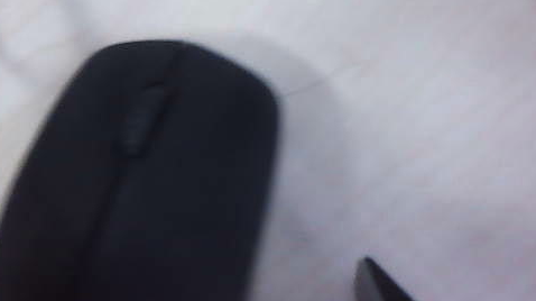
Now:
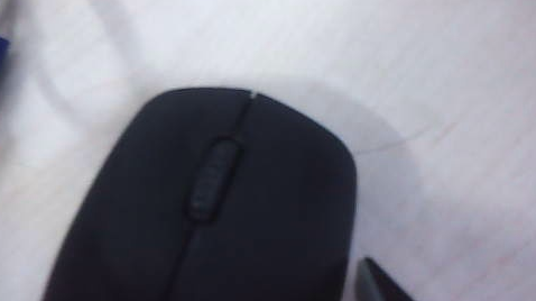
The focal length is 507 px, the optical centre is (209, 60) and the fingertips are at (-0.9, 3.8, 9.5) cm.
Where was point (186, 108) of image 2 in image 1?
[124, 59]
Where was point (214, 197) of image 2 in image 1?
[145, 135]
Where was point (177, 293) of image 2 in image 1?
[110, 222]
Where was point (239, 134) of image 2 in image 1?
[170, 79]
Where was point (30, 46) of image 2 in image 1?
out of view
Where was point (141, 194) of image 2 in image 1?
[79, 136]
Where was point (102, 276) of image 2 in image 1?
[44, 211]
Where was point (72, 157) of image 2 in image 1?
[25, 113]
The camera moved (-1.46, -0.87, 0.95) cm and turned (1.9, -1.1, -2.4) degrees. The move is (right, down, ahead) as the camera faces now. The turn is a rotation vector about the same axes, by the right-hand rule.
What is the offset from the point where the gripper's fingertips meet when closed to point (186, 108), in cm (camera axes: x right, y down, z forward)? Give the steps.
Same point in image 1: (124, 59)
Lens distortion: small
With the camera's turn undone = (124, 59) rotated by (-1.9, 1.1, 2.4) degrees = (134, 72)
Disparity in x = 134 - 186 = -52 px
Pixels from centre = 134 - 209 = -75 px
Depth = (focal length × move right - pixels from centre × move ahead) / disparity = (507 × (-1.46) - (-75) × 0.95) / (-52) = (-740.22 - (-71.25)) / (-52) = -668.97 / (-52) = 12.9 cm
Right of the camera = (x - centre x) × depth / focal length = (186 - 209) × 12.9 / 507 = -0.6 cm
Down from the camera = (y - centre y) × depth / focal length = (108 - 60) × 12.9 / 507 = 1.2 cm
Offset = (right, down, depth) - fingertips = (-0.6, 1.2, 12.9) - (-0.9, 3.8, 9.5) = (0.3, -2.6, 3.4) cm
Between the fingers? no
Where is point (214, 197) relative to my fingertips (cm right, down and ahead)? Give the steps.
Same point in image 1: (145, 135)
Lens distortion: small
With the camera's turn undone = (145, 135) rotated by (-1.9, 1.1, 2.4) degrees = (151, 150)
Disparity in x = 151 - 214 = -63 px
Pixels from centre = 151 - 209 = -58 px
Depth = (focal length × move right - pixels from centre × move ahead) / disparity = (507 × (-1.46) - (-58) × 0.95) / (-63) = (-740.22 - (-55.1)) / (-63) = -685.12 / (-63) = 10.9 cm
Right of the camera = (x - centre x) × depth / focal length = (214 - 209) × 10.9 / 507 = 0.1 cm
Down from the camera = (y - centre y) × depth / focal length = (197 - 60) × 10.9 / 507 = 2.9 cm
Offset = (right, down, depth) - fingertips = (0.1, 2.9, 10.9) - (-0.9, 3.8, 9.5) = (1.0, -0.9, 1.4) cm
Between the fingers? no
